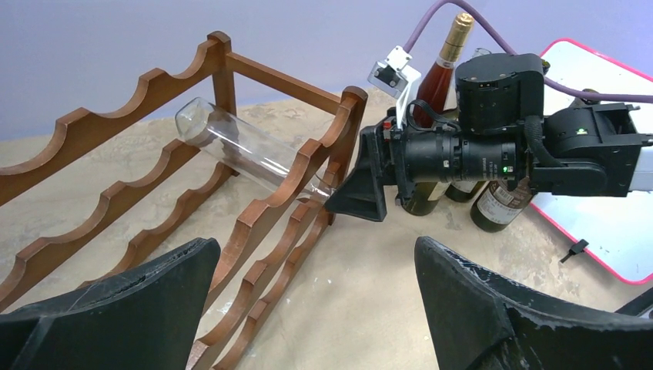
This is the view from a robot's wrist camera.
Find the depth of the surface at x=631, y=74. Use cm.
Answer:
60.1
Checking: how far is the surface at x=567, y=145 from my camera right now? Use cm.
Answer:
27.3
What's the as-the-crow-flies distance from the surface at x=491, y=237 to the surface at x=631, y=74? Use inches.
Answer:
15.3
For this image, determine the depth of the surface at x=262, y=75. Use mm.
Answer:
442
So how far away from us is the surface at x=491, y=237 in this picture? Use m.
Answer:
0.628
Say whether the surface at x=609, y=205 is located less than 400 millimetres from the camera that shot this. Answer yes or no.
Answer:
No.
